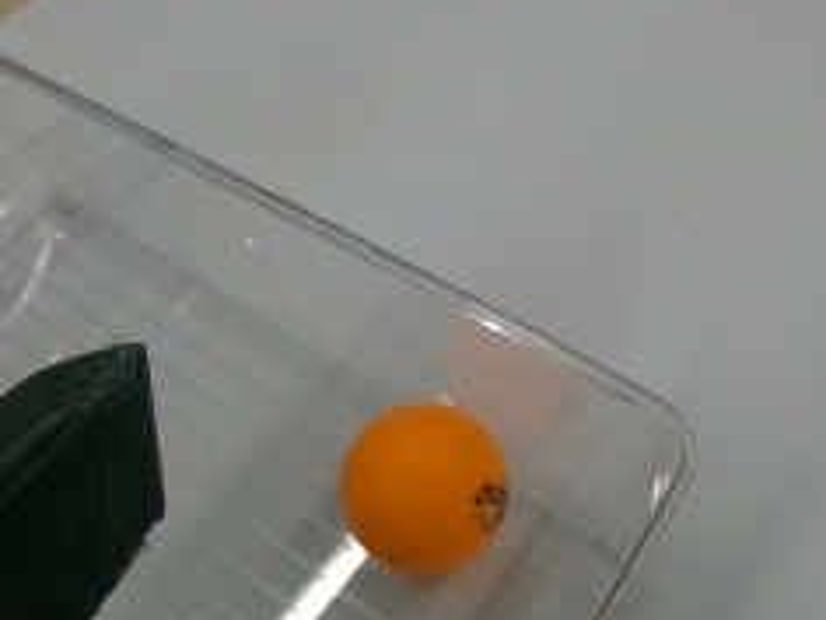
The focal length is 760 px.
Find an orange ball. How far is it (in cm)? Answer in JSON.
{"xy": [421, 481], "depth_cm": 16.4}
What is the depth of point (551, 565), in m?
0.191
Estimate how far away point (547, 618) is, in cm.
18.5
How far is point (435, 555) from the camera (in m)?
0.167
